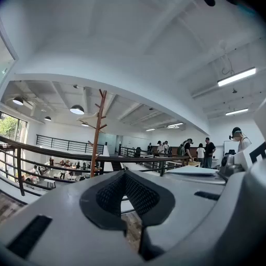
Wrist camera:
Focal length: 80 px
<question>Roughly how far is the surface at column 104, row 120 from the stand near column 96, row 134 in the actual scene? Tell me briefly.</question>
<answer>599 cm or so.</answer>
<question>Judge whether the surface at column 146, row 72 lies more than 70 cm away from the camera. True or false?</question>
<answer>true</answer>
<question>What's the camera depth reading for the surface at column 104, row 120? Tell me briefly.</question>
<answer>619 cm from the camera.</answer>
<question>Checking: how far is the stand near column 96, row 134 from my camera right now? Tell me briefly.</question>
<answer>67 cm from the camera.</answer>
